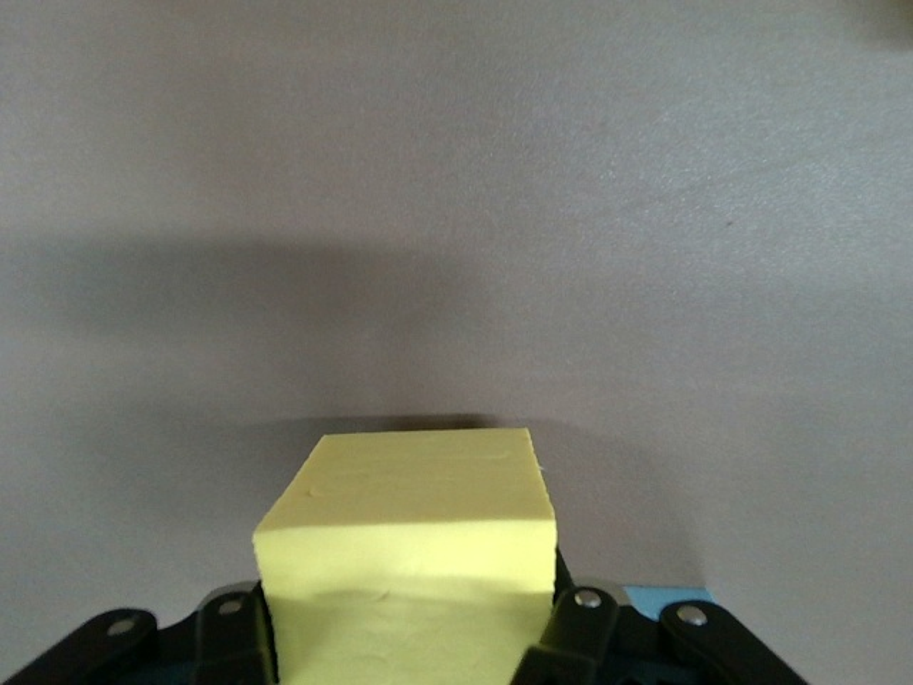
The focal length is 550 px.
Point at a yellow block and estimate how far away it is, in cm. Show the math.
Pixel: (404, 550)
Opposite edges: (257, 557), (554, 557)
Span in the image = 554 − 257 = 297 px
True span ≈ 5.9 cm
Distance = focal length × true span ÷ span in the image = 550 × 5.9 ÷ 297 = 10.9 cm
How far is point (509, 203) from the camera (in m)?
0.174
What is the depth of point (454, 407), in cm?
18.7
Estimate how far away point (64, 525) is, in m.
0.201
